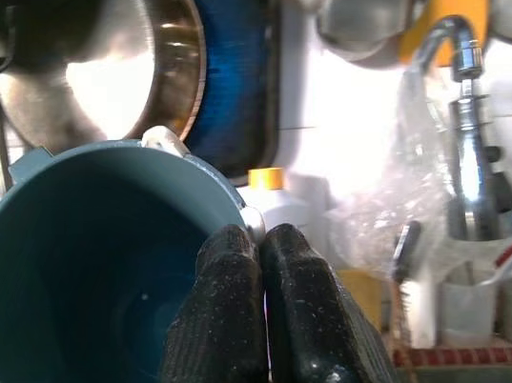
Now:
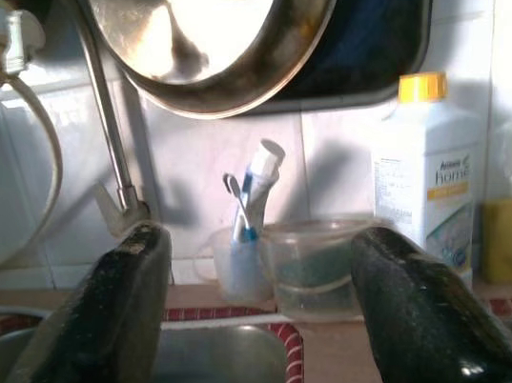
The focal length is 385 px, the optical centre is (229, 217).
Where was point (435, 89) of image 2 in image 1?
[274, 181]
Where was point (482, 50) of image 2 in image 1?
[317, 153]
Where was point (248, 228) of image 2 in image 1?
hidden
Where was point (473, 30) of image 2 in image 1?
[310, 137]
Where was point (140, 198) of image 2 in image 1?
hidden
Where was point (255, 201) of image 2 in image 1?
hidden
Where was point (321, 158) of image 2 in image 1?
hidden
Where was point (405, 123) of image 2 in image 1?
[250, 205]
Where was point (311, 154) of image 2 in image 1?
hidden
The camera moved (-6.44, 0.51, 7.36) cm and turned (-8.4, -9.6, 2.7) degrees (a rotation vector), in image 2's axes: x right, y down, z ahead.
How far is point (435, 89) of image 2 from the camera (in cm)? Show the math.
Same point in image 1: (274, 181)
Lens distortion: small
Corrected for the turn = (274, 181) rotated by (8.4, 9.6, -2.7) degrees = (340, 117)
Disparity in x = 340 − 435 = -95 px
Pixels from centre = 340 − 229 = 111 px
Depth = (focal length × move right − pixels from centre × move ahead) ÷ disparity = (385 × (-6.44) − 111 × 7.36) ÷ (-95) = (-2479.4 − 816.96) ÷ (-95) = -3296.36 ÷ (-95) = 34.7 cm
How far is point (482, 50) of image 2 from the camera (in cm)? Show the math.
Same point in image 1: (317, 153)
Lens distortion: small
Corrected for the turn = (317, 153) rotated by (8.4, 9.6, -2.7) degrees = (388, 81)
Disparity in x = 388 − 482 = -94 px
Pixels from centre = 388 − 229 = 159 px
Depth = (focal length × move right − pixels from centre × move ahead) ÷ disparity = (385 × (-6.44) − 159 × 7.36) ÷ (-94) = (-2479.4 − 1170.24) ÷ (-94) = -3649.64 ÷ (-94) = 38.8 cm
